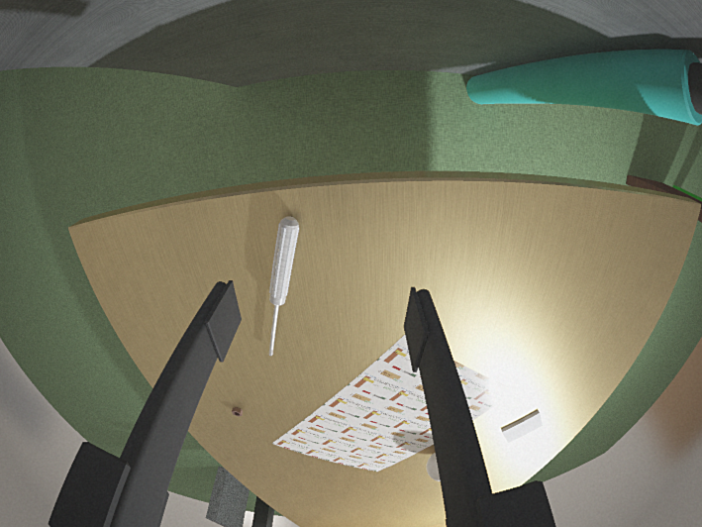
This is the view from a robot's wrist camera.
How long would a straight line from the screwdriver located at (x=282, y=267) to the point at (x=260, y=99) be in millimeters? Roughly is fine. Around 711 mm.
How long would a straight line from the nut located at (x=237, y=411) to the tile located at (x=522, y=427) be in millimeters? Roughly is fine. Around 446 mm.
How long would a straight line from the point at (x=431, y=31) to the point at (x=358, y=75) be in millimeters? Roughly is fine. Around 401 mm.
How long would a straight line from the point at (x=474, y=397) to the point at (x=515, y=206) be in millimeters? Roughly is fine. Around 247 mm.
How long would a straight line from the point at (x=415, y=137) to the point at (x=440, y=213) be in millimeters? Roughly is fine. Around 656 mm.
